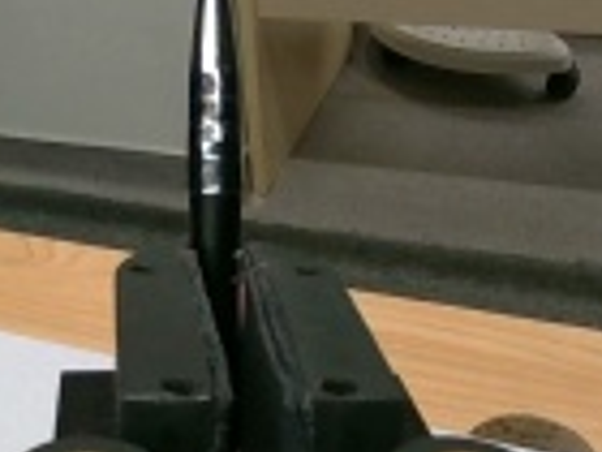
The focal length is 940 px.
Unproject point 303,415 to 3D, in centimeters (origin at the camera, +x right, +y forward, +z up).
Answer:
(0.0, 7.5, -1.5)

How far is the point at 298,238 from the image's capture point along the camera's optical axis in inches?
60.58

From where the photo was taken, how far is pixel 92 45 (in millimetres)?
1521

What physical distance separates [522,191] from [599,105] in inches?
13.48

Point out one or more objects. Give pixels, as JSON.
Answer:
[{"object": "thin dark pen-like stick", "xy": [212, 75]}]

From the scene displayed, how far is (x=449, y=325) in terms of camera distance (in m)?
0.434

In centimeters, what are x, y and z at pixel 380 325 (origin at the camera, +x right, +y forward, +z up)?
(3.4, 43.5, -4.5)

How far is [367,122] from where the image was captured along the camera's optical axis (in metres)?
1.842

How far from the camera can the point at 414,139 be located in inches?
70.07

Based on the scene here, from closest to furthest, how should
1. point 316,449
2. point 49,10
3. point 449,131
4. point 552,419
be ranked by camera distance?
point 316,449 < point 552,419 < point 49,10 < point 449,131

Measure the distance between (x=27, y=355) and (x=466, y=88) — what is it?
1.638m

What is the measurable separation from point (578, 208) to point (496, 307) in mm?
288

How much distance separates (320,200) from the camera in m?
1.631

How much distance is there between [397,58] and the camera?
2.066 meters

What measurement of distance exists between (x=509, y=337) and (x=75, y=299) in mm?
203

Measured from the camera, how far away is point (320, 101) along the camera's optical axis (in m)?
1.909

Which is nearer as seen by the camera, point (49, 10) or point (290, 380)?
point (290, 380)

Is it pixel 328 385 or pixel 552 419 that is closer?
pixel 328 385
